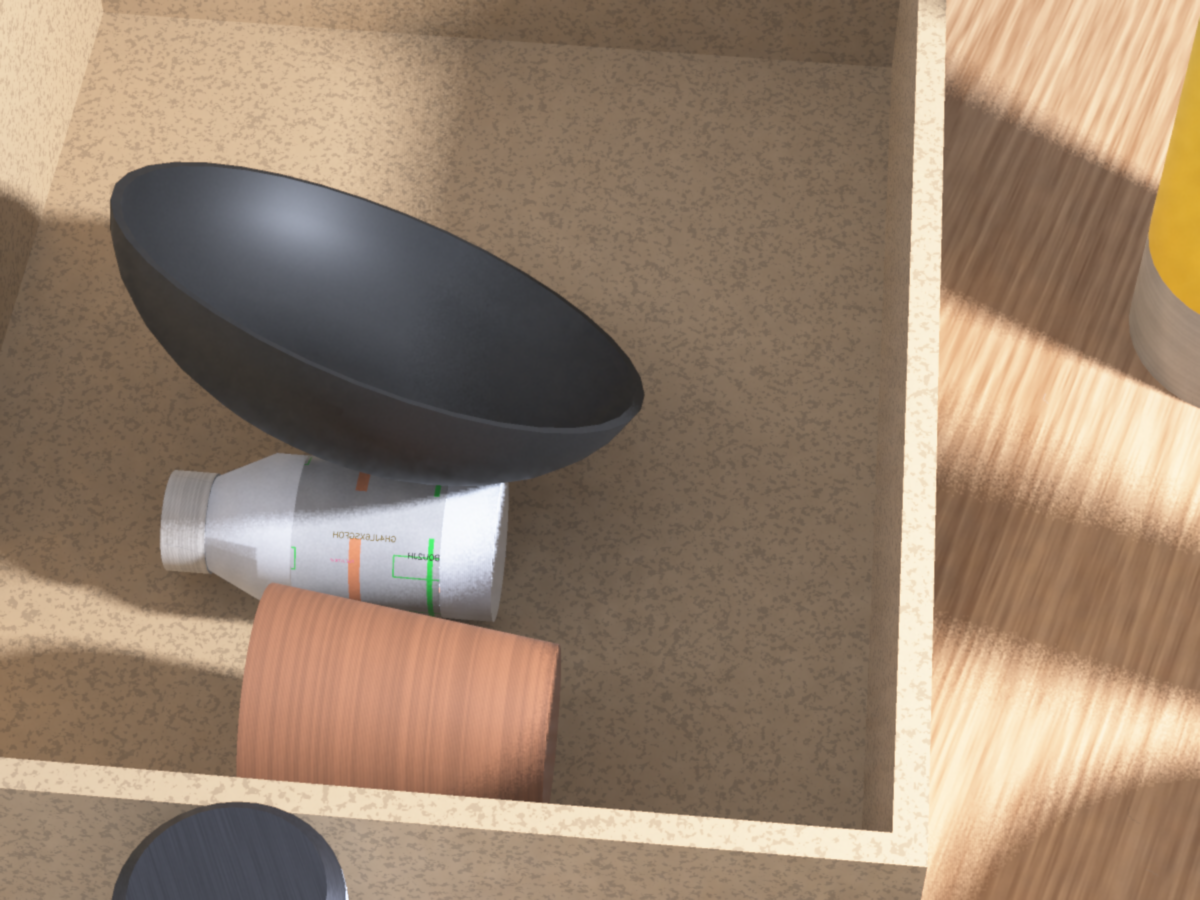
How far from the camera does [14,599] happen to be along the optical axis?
82.5 centimetres

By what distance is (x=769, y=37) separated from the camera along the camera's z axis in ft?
3.170

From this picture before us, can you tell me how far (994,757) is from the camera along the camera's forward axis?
0.796 m

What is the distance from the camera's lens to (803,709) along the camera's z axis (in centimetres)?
80.3

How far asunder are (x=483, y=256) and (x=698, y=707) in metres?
0.166

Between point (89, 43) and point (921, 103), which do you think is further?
point (89, 43)

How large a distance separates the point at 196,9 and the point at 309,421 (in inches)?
11.68

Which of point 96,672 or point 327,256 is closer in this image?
point 96,672

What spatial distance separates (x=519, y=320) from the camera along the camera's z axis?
0.862 metres

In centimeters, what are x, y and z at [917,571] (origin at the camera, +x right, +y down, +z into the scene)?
(8.0, 3.1, 68.9)

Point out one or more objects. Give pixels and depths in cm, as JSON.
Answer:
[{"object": "bowl", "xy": [365, 327], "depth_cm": 85.9}]

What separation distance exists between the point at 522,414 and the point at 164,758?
0.150 meters

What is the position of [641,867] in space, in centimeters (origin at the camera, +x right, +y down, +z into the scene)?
(1.0, 9.9, 64.9)

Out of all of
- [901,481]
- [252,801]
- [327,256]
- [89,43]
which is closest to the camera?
[252,801]

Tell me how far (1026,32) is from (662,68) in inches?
5.26

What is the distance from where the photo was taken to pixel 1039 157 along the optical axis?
949 mm

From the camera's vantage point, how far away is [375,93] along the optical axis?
3.156 ft

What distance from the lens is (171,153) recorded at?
943 mm
